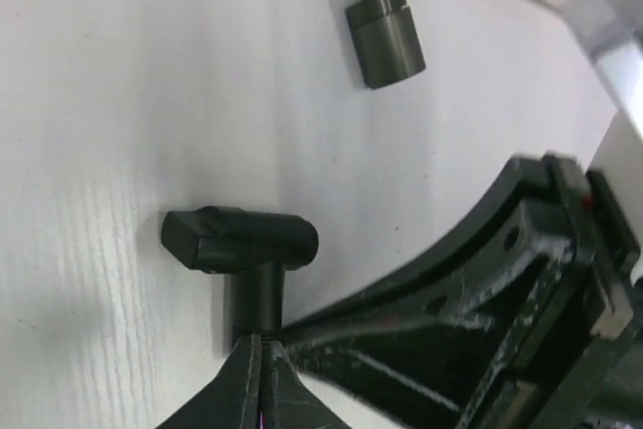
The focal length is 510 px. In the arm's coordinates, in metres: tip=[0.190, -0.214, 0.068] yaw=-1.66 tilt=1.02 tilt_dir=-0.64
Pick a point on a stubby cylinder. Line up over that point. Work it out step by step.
Stubby cylinder: at (381, 22)
Where the gripper would land: (165, 333)
Error right in the image ≈ 0.098 m
Error up in the image ≈ 0.135 m
Image right, in the arm's axes = (cos(yaw), sin(yaw)) = (cos(-1.66), sin(-1.66)) = (-0.089, -0.996)
Image up, in the arm's axes = (-sin(yaw), cos(yaw)) = (0.996, -0.089)
Move = error right × image right + error up × image up = 0.098 × (-0.089, -0.996) + 0.135 × (0.996, -0.089) = (0.126, -0.110) m
New position = tip + move = (0.190, -0.214) + (0.126, -0.110) = (0.316, -0.324) m
Length of the move = √(0.126² + (-0.110)²) = 0.167 m
Lined up already (within 0.02 m)? 0.167 ≥ 0.02, so no
